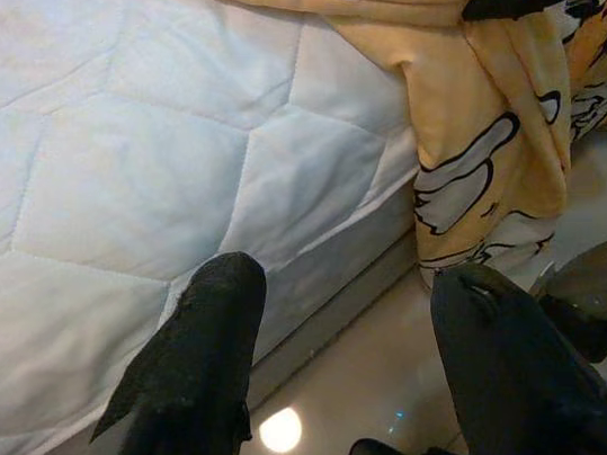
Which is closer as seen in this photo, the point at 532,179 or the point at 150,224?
the point at 150,224

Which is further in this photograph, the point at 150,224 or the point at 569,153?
the point at 569,153

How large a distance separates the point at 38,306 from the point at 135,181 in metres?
0.089

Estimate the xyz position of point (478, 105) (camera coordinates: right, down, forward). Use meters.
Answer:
(0.129, -0.090, 0.342)

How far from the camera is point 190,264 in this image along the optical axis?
291 millimetres

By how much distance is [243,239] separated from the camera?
30.7 cm

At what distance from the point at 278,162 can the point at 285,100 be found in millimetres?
40

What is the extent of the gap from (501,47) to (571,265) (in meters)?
0.268

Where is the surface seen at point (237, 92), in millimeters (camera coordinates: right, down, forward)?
(-42, -84, 293)

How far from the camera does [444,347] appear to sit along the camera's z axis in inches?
3.73

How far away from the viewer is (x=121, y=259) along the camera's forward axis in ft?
0.894

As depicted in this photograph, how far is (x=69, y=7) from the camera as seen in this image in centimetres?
30.6

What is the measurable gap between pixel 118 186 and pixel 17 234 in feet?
0.202

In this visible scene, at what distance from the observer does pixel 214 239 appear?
0.294 meters

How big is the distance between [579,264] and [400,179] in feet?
0.745

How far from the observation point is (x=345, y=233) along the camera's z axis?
39.9 centimetres

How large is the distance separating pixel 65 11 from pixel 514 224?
523 mm

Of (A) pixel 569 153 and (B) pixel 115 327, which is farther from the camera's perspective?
(A) pixel 569 153

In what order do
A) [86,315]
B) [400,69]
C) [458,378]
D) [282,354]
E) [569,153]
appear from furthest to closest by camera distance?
[282,354]
[569,153]
[400,69]
[86,315]
[458,378]

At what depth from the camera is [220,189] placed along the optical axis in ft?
0.948

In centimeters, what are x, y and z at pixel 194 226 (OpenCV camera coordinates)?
(-6.7, 0.0, 28.6)

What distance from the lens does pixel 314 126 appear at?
30.9cm

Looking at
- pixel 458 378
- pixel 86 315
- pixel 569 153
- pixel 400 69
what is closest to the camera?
pixel 458 378
